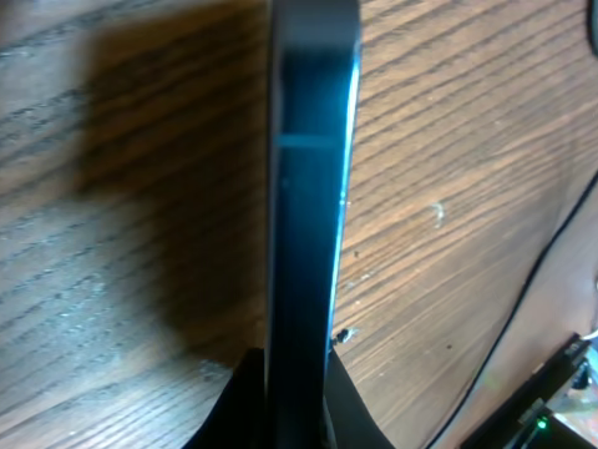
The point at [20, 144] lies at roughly 0.08 meters from the camera.
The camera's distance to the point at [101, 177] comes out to 0.09 meters.
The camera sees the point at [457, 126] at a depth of 0.18 meters.
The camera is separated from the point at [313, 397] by 0.06 meters.
